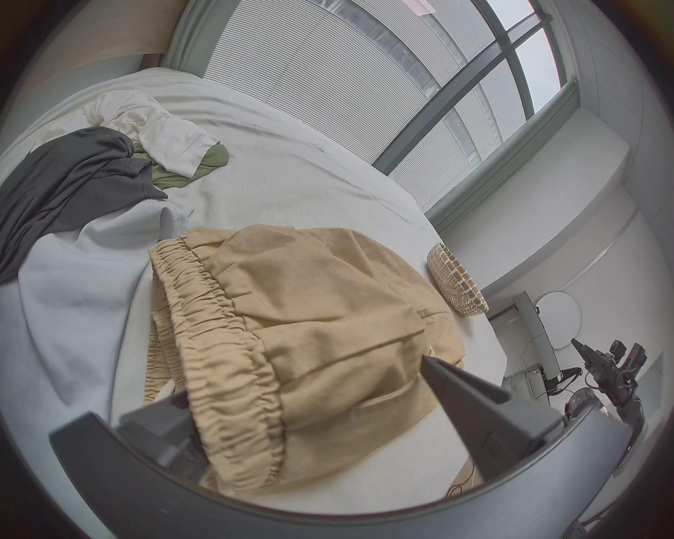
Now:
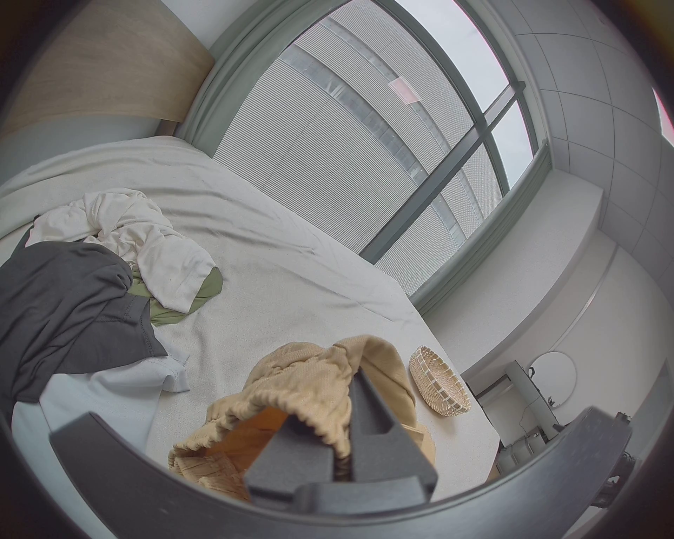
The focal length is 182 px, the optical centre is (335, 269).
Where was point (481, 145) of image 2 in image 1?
[504, 61]
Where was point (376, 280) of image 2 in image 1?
[390, 186]
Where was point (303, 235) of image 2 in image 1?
[310, 137]
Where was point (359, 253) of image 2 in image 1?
[369, 163]
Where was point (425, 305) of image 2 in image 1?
[439, 224]
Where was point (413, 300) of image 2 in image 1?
[427, 216]
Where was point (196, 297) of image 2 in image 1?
[201, 163]
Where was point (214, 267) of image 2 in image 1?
[219, 143]
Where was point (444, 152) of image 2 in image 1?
[460, 65]
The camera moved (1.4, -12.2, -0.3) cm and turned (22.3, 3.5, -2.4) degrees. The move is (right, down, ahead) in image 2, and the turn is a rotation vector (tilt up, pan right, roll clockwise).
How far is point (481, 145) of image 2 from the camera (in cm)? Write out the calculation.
Match in image 1: (504, 61)
Lens distortion: too large to triangulate
Depth ≈ 110.7 cm
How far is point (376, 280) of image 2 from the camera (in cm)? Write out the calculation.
Match in image 1: (390, 186)
Lens distortion: too large to triangulate
Depth ≈ 113.9 cm
